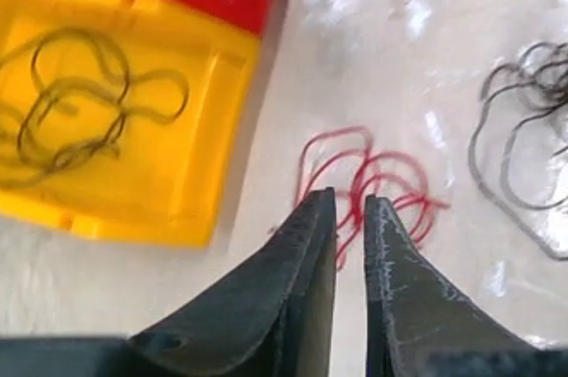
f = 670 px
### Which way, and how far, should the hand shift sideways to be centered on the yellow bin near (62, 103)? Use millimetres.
I'd say 185 millimetres to the left.

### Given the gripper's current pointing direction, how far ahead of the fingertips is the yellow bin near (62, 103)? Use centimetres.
Roughly 18.5 centimetres.

